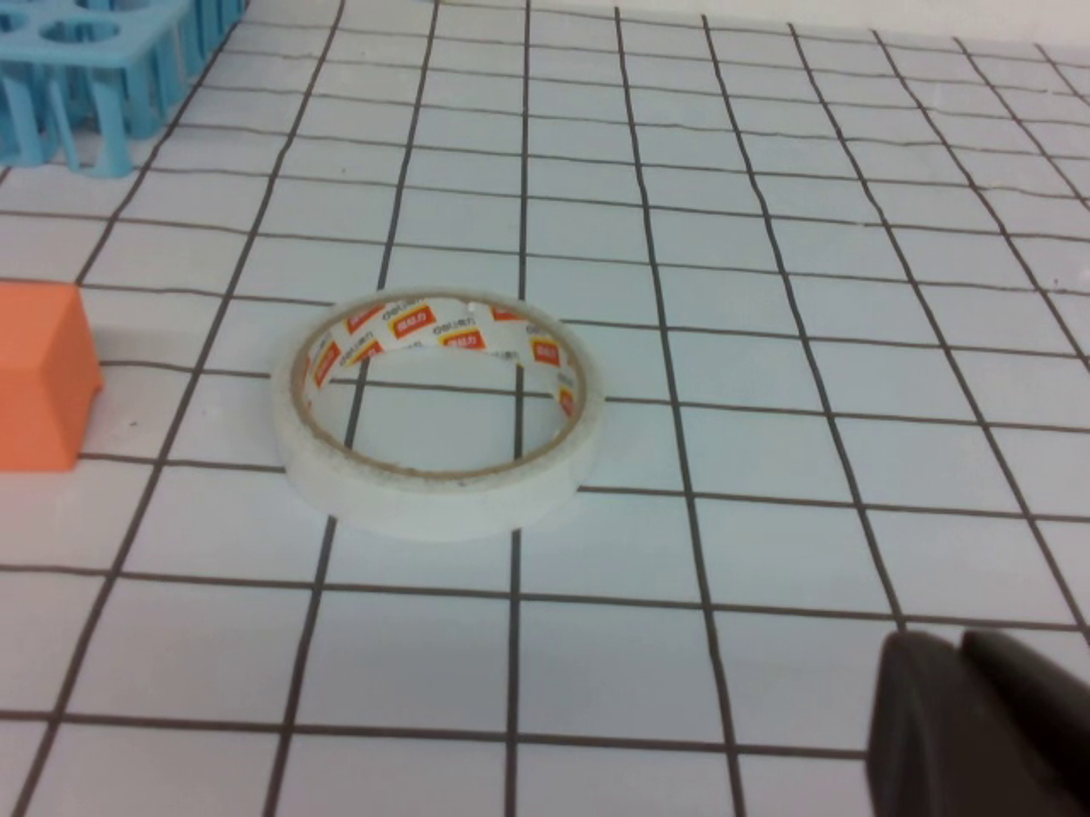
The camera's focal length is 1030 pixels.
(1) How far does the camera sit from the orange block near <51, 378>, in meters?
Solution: It's about 0.265 meters away.
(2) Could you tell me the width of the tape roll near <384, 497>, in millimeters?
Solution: My estimate is 92 millimeters.
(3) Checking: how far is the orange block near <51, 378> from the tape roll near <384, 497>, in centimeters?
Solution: That's roughly 9.0 centimeters.
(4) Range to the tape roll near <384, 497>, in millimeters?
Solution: Around 266 millimeters.
